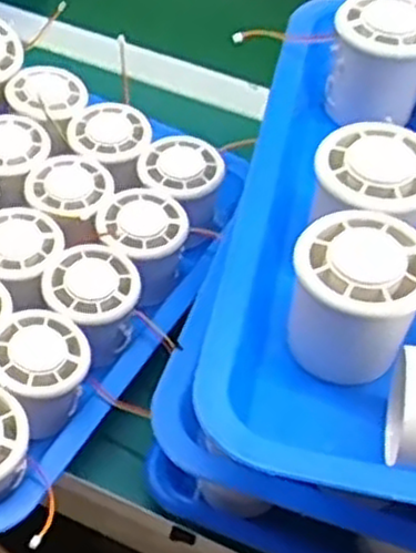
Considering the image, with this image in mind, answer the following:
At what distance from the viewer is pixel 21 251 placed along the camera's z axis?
497 millimetres

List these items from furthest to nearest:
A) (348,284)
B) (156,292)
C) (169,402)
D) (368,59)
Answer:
(156,292) → (368,59) → (169,402) → (348,284)

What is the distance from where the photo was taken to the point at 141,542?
484 mm

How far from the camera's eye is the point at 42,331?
45.3cm

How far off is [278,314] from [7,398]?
0.488ft

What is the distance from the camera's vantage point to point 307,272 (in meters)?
0.34

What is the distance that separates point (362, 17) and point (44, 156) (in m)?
0.22

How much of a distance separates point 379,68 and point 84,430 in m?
0.25

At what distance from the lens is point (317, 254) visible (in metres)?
0.35

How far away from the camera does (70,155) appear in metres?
0.56

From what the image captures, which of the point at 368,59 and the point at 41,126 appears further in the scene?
the point at 41,126

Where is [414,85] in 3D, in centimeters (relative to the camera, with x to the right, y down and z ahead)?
(10.9, -10.0, 46.7)

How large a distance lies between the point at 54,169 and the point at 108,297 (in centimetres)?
11.6

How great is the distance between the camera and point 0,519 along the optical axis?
0.41 meters

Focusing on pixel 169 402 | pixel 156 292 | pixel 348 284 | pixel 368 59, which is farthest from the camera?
pixel 156 292

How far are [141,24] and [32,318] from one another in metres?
0.54

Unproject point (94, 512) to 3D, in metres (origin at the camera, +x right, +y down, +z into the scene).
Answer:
(-0.068, 0.143, 0.486)

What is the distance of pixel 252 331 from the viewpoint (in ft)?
1.23

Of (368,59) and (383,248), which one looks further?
(368,59)

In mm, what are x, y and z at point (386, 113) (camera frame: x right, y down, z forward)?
(97, -88, 479)

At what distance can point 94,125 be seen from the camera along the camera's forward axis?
1.888 ft

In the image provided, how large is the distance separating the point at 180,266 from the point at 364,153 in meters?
0.20

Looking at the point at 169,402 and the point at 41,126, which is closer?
the point at 169,402
